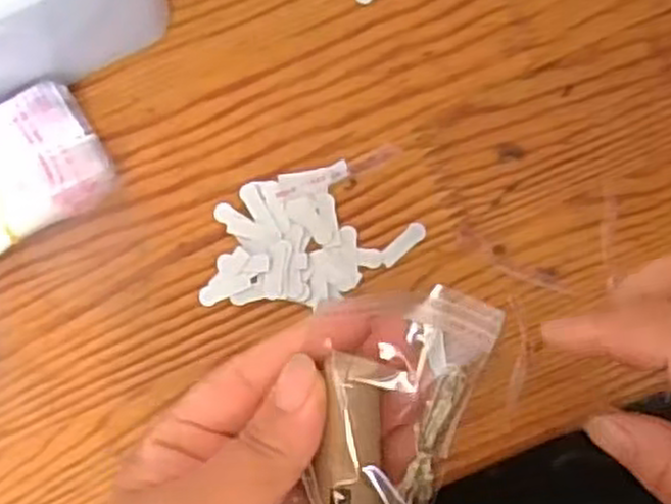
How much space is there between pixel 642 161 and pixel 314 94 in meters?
0.140

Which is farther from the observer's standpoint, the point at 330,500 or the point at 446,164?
the point at 446,164

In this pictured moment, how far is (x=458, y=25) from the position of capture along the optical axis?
1.155 feet

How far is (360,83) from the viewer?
349 millimetres

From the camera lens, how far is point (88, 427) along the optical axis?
326mm

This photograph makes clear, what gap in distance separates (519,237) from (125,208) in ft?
0.546

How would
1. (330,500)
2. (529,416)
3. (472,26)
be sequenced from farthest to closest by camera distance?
(472,26)
(529,416)
(330,500)

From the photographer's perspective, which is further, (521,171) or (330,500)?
(521,171)

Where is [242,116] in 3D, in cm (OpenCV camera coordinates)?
(-4.0, -5.7, 34.9)

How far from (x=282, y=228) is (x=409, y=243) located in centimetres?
5.3

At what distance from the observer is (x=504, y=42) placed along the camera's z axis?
0.350 meters

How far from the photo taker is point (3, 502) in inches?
12.66

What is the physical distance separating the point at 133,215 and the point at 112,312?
0.042 metres

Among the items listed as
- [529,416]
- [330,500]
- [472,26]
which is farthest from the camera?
[472,26]

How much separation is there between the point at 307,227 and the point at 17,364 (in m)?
0.134

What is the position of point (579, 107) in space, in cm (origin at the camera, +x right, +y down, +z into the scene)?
(10.2, -5.9, 34.7)

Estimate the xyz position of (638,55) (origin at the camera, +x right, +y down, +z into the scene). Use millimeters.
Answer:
(128, -81, 350)

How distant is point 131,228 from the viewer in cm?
34.1

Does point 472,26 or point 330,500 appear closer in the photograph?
point 330,500

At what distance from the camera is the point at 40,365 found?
330 mm

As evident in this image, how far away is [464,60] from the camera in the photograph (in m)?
0.349

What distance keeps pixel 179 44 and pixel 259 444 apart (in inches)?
7.83

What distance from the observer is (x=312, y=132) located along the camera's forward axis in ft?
1.135
